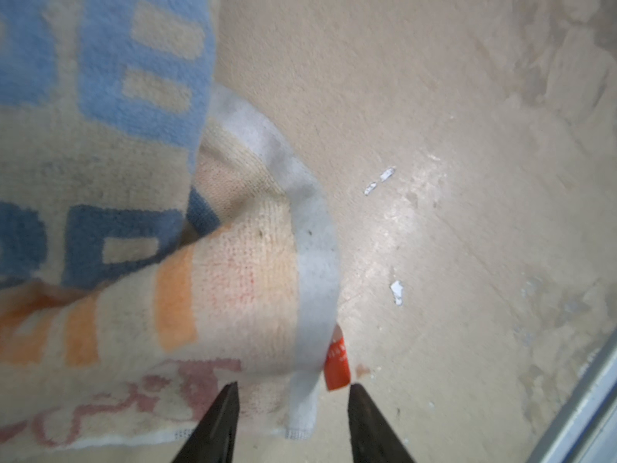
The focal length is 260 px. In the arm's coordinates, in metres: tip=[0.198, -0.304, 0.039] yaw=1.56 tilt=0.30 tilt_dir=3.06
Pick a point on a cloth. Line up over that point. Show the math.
Cloth: at (91, 222)
Where the gripper would land: (291, 328)
Offset right in the image ≈ -0.066 m
Offset up in the image ≈ 0.051 m
Image right, in the arm's axes = (cos(yaw), sin(yaw)) = (cos(1.56), sin(1.56)) = (0.011, 1.000)
Image up, in the arm's axes = (-sin(yaw), cos(yaw)) = (-1.000, 0.011)
Move = offset right · image right + offset up · image up = -0.066 · (0.011, 1.000) + 0.051 · (-1.000, 0.011) = (-0.052, -0.065) m
Target = tip + move = (0.198, -0.304) + (-0.052, -0.065) = (0.146, -0.369) m
Length of the move = √((-0.052)² + (-0.065)²) = 0.083 m
Lined up already (within 0.02 m)? 0.083 ≥ 0.02, so no
